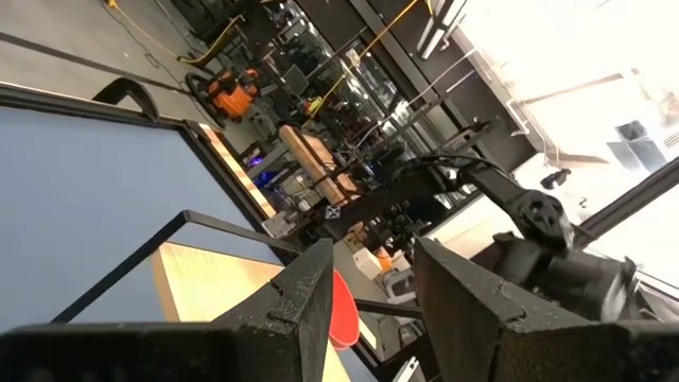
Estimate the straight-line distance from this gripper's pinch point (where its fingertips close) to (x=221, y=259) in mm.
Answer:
247

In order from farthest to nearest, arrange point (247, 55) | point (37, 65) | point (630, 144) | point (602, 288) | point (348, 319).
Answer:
1. point (247, 55)
2. point (630, 144)
3. point (37, 65)
4. point (348, 319)
5. point (602, 288)

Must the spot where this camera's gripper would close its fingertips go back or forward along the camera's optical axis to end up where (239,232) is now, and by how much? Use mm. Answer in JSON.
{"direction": "forward", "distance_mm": 202}

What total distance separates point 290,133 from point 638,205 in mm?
1812

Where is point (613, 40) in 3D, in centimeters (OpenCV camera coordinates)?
(215.7, -122.1, 270.7)

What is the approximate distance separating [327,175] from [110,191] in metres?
1.713

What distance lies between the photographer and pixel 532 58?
3604 millimetres

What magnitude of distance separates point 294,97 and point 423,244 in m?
3.745

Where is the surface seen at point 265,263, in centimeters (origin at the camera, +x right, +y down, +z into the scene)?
(-8.8, 7.9, 39.3)

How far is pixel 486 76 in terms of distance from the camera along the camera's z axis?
4.162 m

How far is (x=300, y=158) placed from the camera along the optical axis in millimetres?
2178

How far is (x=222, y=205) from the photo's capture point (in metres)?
0.737

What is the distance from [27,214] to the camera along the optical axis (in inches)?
14.17

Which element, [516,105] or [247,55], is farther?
[516,105]

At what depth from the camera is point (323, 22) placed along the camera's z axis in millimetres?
3835

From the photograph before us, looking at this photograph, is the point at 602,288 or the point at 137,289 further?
the point at 137,289

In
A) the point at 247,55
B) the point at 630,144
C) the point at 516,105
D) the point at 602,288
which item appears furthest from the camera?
the point at 516,105

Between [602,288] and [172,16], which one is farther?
[172,16]

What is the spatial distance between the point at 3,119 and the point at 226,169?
461 mm

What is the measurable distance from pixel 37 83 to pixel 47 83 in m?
0.063

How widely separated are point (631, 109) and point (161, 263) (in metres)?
3.892

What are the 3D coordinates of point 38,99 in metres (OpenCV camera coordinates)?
(-0.410, -0.128, 0.459)

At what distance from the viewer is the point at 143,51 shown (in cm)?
320.2

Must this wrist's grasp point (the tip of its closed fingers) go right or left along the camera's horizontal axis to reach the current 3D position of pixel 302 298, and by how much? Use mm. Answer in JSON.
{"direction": "left", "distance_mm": 18}

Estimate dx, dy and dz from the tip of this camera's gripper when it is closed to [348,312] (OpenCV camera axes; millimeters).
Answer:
(0, 192, 502)

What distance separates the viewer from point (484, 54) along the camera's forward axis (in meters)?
4.122

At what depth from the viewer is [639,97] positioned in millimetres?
2853
